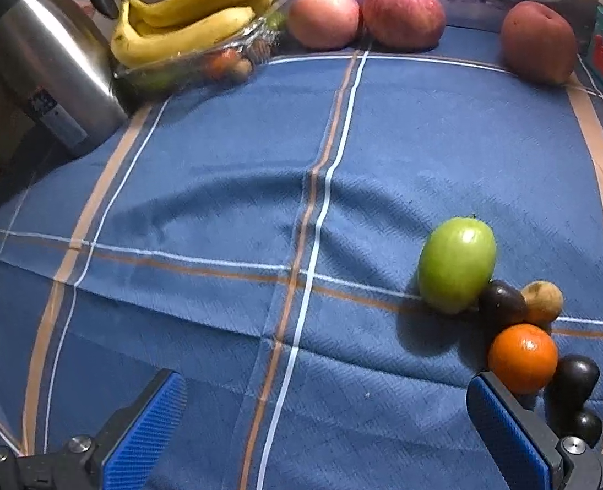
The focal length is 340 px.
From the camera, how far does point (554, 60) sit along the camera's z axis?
0.196m

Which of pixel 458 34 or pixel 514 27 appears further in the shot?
pixel 458 34

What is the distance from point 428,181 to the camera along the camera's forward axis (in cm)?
20.5

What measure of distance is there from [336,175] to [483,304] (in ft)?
0.409

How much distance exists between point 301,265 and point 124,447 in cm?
15.0

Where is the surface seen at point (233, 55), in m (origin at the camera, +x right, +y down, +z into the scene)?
(-0.068, -0.185, 0.289)

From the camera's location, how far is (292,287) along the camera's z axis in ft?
0.651

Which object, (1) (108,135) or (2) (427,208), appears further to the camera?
(1) (108,135)

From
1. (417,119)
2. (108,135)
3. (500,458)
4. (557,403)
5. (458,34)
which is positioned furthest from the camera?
(108,135)

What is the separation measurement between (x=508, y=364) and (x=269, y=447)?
13.1 cm

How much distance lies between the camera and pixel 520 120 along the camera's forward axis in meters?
0.210

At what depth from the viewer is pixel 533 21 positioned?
0.186m

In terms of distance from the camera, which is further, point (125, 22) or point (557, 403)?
point (125, 22)

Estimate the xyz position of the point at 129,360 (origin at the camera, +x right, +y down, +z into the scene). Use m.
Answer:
(-0.121, 0.077, 0.204)

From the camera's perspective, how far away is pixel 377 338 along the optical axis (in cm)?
17.3

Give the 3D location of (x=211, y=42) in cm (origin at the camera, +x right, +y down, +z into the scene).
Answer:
(-8.7, -19.3, 27.1)

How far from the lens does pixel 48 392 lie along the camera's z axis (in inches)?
8.33

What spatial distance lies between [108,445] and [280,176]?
0.642ft

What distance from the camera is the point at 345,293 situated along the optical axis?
0.621ft

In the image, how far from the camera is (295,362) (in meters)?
0.178

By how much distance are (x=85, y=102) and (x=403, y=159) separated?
34.0cm

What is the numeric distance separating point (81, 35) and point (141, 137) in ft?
0.508

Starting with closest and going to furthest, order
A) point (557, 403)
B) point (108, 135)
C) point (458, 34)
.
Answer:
point (557, 403)
point (458, 34)
point (108, 135)
